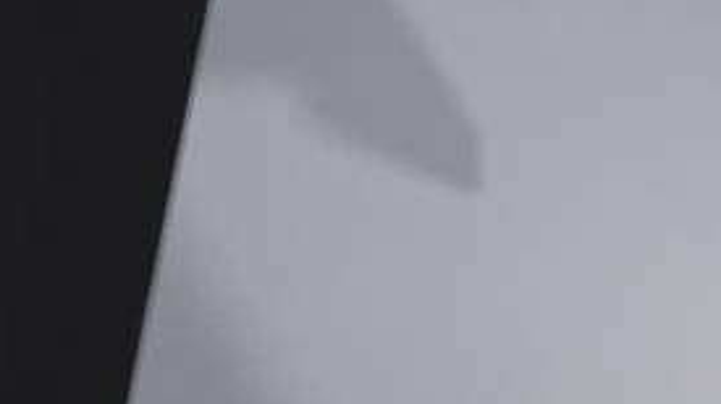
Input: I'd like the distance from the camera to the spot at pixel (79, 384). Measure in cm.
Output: The spot at pixel (79, 384) is at a depth of 118.7 cm.
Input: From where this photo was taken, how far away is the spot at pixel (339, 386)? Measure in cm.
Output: The spot at pixel (339, 386) appears at a camera distance of 23.3 cm.
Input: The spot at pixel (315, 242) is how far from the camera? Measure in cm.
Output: From where the picture was taken, the spot at pixel (315, 242) is about 23.2 cm away.
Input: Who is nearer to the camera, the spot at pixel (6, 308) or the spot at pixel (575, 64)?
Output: In the depth comparison of the spot at pixel (6, 308) and the spot at pixel (575, 64), the closer one is the spot at pixel (575, 64).
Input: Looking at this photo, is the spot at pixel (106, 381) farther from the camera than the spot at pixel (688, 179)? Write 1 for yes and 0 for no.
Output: 1
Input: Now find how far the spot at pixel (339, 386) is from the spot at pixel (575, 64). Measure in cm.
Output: Between the spot at pixel (575, 64) and the spot at pixel (339, 386), the distance is 9.7 cm.
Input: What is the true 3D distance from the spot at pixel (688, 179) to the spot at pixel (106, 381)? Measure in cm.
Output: In the real scene, the spot at pixel (688, 179) and the spot at pixel (106, 381) are separated by 105.9 cm, point to point.
